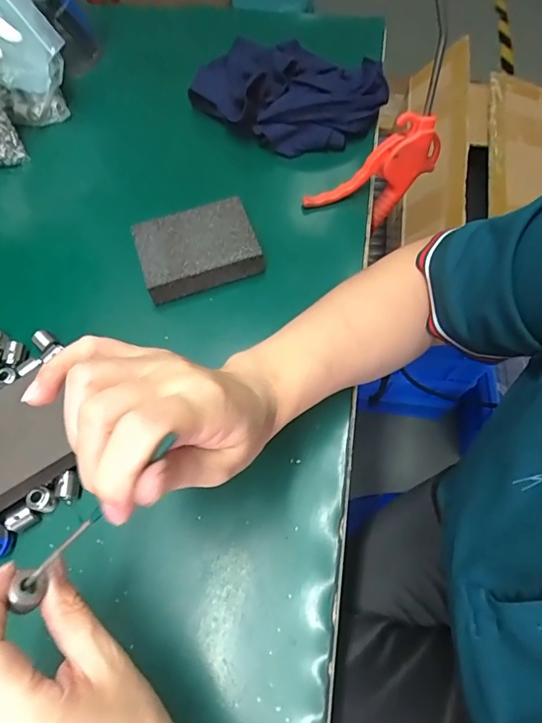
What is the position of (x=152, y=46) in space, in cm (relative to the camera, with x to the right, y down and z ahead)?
(-15.3, -40.7, 60.5)

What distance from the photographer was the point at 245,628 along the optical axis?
0.30 m

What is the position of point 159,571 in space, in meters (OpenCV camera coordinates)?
(-0.075, 0.141, 0.312)

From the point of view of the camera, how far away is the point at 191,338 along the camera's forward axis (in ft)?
1.31

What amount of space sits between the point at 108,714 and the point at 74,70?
23.55 inches

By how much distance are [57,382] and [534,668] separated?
10.49 inches

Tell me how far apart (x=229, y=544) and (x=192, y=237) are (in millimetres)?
248

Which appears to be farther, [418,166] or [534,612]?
[418,166]

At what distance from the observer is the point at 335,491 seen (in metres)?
0.33

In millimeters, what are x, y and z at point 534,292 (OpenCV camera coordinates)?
(146, -38, 259)

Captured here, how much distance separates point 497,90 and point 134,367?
2.259 ft

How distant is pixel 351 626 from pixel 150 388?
299mm

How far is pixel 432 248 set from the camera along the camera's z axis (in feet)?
1.09

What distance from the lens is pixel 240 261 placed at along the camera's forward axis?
392 millimetres

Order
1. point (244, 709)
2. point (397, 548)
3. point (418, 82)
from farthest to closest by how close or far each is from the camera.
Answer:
point (418, 82) > point (397, 548) > point (244, 709)

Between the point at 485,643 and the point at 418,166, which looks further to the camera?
the point at 418,166

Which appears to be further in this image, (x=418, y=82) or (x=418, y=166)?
(x=418, y=82)

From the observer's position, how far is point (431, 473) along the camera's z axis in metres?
1.07

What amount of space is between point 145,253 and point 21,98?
0.27m

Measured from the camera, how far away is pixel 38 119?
19.59 inches

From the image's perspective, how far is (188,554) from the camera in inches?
12.48

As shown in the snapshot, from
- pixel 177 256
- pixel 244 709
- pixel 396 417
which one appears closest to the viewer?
pixel 244 709

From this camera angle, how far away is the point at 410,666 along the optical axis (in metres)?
0.36
